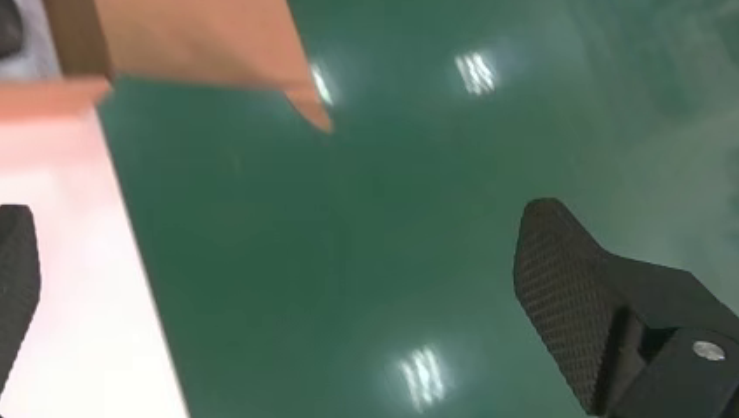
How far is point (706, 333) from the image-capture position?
11.1 cm

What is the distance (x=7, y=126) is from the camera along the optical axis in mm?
441

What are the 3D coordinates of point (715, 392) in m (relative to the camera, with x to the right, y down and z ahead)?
(0.040, 0.022, 0.099)

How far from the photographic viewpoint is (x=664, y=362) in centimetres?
10.4

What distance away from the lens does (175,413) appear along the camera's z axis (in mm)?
467

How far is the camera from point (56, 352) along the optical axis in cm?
42.1

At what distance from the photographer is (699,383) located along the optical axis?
0.100 m

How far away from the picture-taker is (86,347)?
43.5 cm

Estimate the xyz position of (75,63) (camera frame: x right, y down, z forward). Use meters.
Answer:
(-0.194, -0.096, 0.478)

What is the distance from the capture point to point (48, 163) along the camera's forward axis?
453 mm

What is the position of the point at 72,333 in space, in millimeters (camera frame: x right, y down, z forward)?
(-176, 74, 432)

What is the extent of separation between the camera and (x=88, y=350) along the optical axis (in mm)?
436
